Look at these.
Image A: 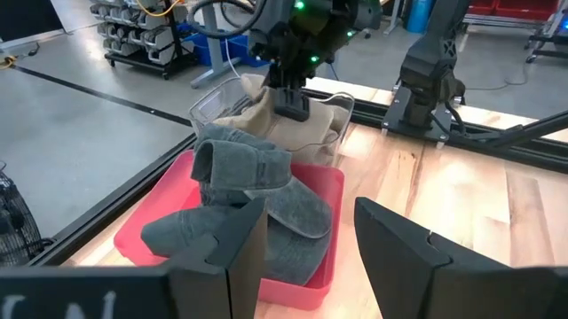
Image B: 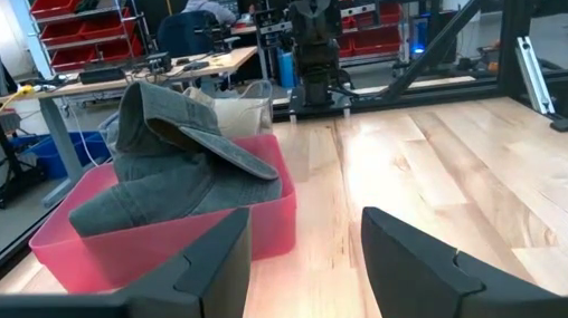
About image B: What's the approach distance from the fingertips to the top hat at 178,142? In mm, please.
About 265mm
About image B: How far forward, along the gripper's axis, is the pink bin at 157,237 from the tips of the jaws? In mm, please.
About 202mm
